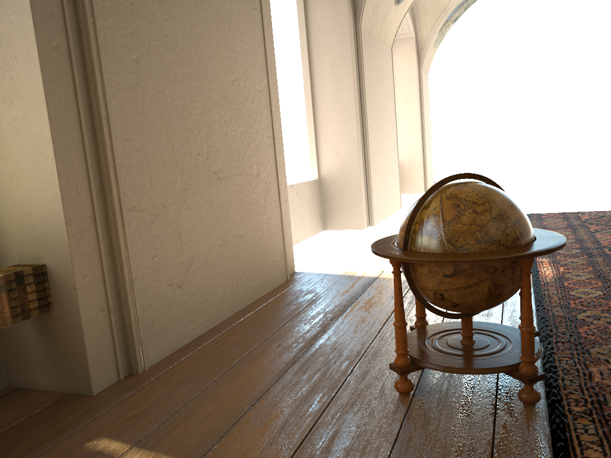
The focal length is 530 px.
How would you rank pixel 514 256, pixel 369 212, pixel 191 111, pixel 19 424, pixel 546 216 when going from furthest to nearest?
pixel 369 212 > pixel 546 216 > pixel 191 111 > pixel 19 424 > pixel 514 256

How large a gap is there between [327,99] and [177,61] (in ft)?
20.9

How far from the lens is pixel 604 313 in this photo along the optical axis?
4.71 m

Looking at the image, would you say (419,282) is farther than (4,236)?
No

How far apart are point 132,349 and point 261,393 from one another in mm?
1250

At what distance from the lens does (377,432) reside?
10.3 ft

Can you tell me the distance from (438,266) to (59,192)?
8.79 feet

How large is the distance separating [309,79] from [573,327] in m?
7.99

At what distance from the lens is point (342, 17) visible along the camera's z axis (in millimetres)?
10588

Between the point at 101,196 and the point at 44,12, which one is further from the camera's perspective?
the point at 101,196

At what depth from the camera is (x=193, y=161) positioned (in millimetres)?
5179

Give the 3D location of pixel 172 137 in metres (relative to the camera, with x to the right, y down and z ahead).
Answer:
(-1.23, -0.94, 4.87)

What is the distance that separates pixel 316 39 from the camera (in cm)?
1086

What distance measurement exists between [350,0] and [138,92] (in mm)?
7555

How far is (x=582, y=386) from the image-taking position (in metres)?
3.42

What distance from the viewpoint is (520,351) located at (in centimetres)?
353

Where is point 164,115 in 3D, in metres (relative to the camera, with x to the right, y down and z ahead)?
(-1.27, -1.11, 4.76)

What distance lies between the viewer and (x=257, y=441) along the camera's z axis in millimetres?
3151

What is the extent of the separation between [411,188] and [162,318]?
1493 centimetres

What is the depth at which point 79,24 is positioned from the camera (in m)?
3.96

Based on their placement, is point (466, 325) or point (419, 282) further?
point (466, 325)

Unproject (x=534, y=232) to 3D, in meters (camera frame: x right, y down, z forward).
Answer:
(1.59, -0.05, 3.68)

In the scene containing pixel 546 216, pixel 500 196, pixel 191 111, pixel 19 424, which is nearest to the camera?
pixel 500 196
